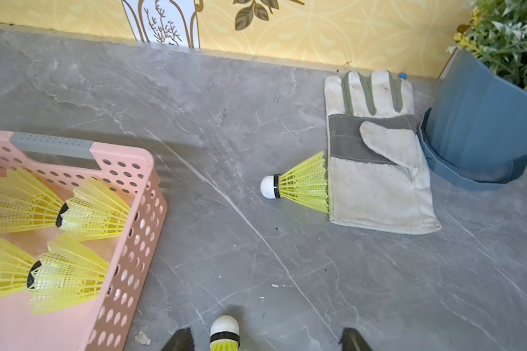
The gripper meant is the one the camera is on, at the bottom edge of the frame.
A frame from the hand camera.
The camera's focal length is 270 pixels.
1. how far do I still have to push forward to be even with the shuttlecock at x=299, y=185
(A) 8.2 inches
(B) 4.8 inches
A
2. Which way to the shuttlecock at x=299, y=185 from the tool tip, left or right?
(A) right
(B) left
A
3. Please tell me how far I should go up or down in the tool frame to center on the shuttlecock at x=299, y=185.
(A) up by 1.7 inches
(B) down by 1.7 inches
B
